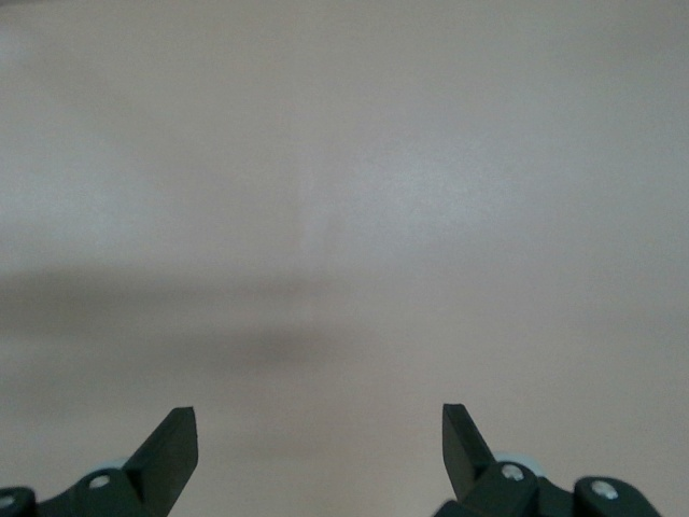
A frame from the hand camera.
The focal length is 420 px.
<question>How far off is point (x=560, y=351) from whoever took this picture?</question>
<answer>58 cm.</answer>
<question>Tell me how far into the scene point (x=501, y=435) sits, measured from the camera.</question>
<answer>59 cm.</answer>
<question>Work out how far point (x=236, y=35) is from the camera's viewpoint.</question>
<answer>56 cm.</answer>
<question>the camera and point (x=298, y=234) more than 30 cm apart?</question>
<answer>Yes.</answer>
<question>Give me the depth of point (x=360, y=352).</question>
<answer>59 cm.</answer>
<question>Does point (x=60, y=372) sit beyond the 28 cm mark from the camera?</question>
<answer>Yes.</answer>
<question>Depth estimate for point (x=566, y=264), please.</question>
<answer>57 cm.</answer>
